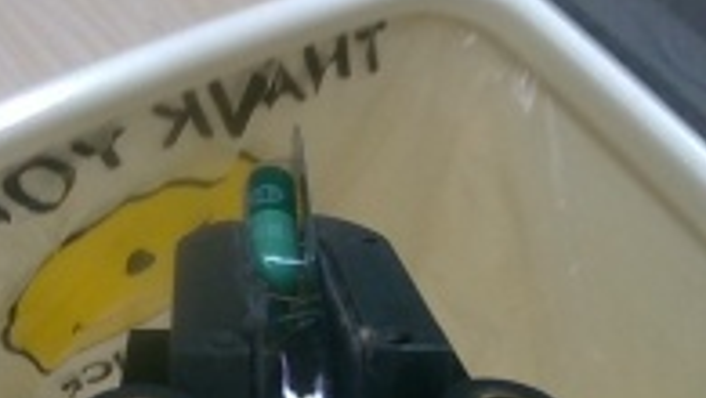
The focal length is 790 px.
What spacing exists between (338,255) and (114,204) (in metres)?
0.09

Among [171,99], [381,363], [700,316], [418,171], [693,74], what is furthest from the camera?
[693,74]

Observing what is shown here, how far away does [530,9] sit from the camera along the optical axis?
0.18 m

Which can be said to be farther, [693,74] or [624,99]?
[693,74]

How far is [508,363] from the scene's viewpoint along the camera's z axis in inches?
8.66

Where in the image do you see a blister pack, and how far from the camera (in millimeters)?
[276, 229], 113 millimeters

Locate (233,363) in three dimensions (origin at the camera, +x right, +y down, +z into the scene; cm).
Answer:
(-1.2, 1.7, 7.8)

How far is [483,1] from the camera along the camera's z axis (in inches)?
7.17

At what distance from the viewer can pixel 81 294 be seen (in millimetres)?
180

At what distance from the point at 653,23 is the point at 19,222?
5.395 feet

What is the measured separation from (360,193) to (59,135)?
0.11 m

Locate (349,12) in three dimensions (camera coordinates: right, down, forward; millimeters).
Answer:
(-2, -39, 171)

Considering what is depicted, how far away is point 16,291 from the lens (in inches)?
6.40

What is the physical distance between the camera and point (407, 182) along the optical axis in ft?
0.72

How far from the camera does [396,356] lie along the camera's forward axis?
0.260 ft

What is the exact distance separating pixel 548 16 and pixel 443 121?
3.7cm

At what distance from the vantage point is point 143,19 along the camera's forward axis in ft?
1.17
